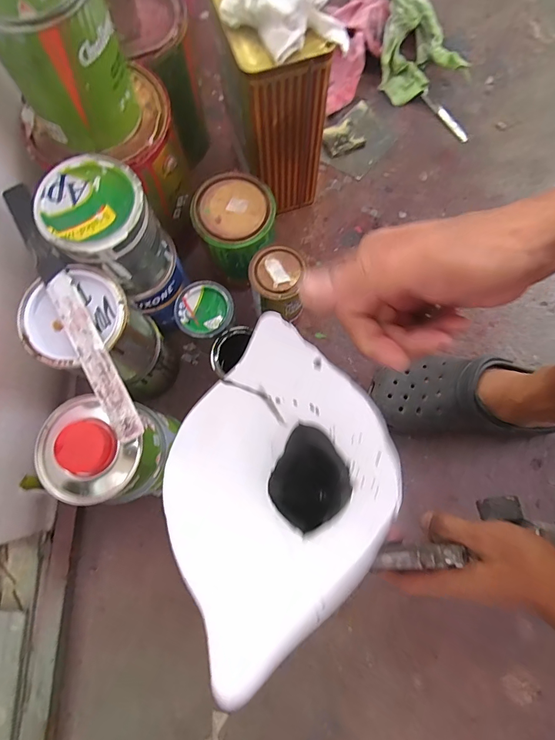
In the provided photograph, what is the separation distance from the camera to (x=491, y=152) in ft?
2.178

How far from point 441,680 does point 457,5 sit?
1.111 metres

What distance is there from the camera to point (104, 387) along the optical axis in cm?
35.4

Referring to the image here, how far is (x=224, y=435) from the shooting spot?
0.874 ft

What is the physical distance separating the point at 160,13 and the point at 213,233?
311mm

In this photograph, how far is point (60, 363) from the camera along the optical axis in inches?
14.32

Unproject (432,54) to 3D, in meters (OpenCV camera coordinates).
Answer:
(0.272, -0.554, 0.683)

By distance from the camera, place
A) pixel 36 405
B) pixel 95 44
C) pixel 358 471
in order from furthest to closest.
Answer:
pixel 36 405 > pixel 95 44 > pixel 358 471

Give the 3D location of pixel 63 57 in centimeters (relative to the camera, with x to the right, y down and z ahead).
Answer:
(-18.5, -27.1, 33.7)

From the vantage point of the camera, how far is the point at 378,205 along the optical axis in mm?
644

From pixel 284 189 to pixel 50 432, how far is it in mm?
456

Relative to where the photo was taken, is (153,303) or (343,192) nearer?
(153,303)

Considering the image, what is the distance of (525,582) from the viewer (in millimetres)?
295

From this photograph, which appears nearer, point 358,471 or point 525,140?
point 358,471

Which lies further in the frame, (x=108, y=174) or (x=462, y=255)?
(x=108, y=174)

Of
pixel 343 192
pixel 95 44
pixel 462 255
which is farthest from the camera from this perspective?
pixel 343 192

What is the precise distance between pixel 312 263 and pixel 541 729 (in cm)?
69.1

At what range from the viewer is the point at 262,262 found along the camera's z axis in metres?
0.481

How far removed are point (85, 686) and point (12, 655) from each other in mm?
98

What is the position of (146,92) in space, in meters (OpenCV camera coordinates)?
(-0.153, -0.324, 0.455)

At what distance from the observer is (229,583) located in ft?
0.744

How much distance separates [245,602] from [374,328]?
17.8cm

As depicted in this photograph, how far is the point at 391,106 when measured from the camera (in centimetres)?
68.7
